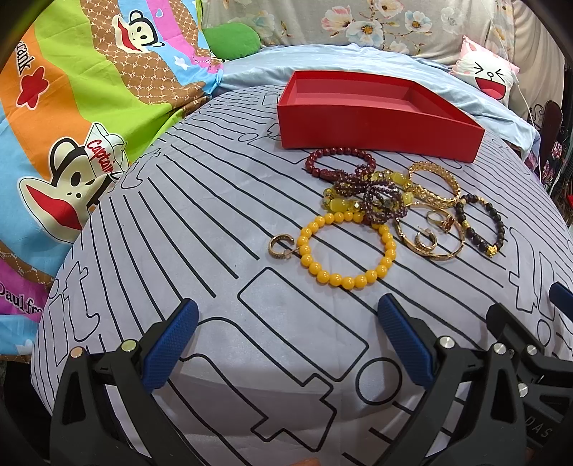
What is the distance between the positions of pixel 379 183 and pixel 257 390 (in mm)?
158

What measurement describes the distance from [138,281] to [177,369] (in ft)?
0.249

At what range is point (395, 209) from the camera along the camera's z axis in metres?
0.144

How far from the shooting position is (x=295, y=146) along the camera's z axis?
0.714 feet

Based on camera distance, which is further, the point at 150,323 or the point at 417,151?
the point at 417,151

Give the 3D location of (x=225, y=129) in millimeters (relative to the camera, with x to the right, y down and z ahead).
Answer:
(-87, -150, 284)

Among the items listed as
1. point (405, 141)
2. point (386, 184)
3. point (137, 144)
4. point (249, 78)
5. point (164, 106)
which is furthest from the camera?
point (249, 78)

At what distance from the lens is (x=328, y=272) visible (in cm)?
12.6

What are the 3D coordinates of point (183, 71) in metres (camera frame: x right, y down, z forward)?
(-0.279, -0.438, 0.428)

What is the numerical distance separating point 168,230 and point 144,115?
1.067ft

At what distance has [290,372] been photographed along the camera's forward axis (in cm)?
9.3

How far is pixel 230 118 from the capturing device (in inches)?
12.29

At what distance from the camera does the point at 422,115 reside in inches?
6.47

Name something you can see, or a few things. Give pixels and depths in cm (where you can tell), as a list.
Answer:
- grey lined cloth (200,222): 16.8 cm
- gold bangle (435,186)
- yellow bead bracelet (349,279)
- empty red box (376,132): 19.2 cm
- dark red bead bracelet (336,157)
- small gold hoop earring (281,247)

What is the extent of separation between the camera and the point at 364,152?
0.202 m

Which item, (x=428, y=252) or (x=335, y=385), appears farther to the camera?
(x=428, y=252)

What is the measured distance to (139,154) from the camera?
33.4 centimetres

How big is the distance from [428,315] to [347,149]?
17.1 cm
